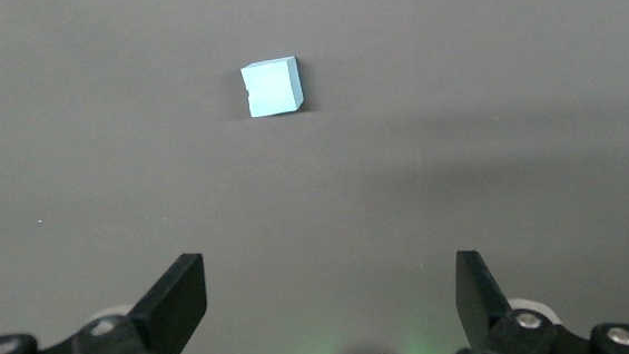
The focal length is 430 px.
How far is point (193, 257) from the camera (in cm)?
14.8
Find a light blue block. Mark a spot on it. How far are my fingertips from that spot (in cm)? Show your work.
Where the fingertips would meet: at (332, 280), depth ≈ 16.4 cm
Light blue block: at (273, 85), depth ≈ 53.3 cm
Ahead = object depth - fingertip depth = 53.3 - 16.4 = 36.9 cm
Right of the fingertips ≈ -9.6 cm
Down from the fingertips ≈ -10.2 cm
Straight-line distance = √(ahead² + right² + down²) = √(36.9² + (-9.6)² + (-10.2)²) = 39.5 cm
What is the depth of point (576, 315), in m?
0.664
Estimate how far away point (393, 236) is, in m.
0.635
